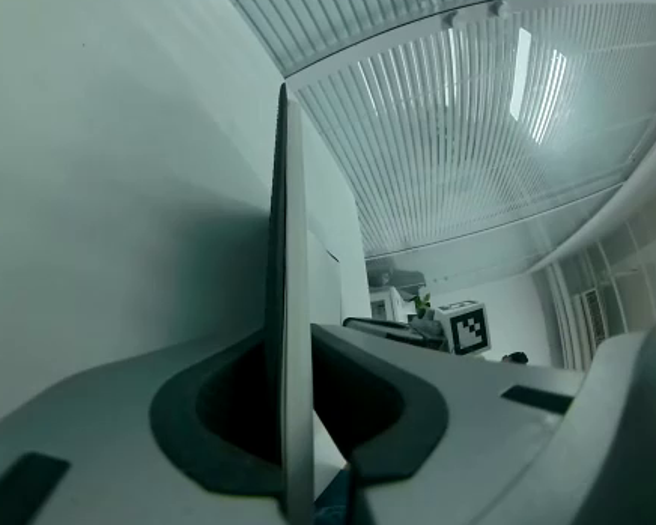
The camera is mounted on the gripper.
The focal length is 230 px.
* **distance camera to point (110,86) (inches):** 2.8
* **distance camera to point (255,100) (inches):** 9.0
* **distance camera to point (160,29) (inches):** 3.7
* **distance camera to point (232,316) (inches):** 6.5
* **distance camera to point (127,271) (inches):** 3.6
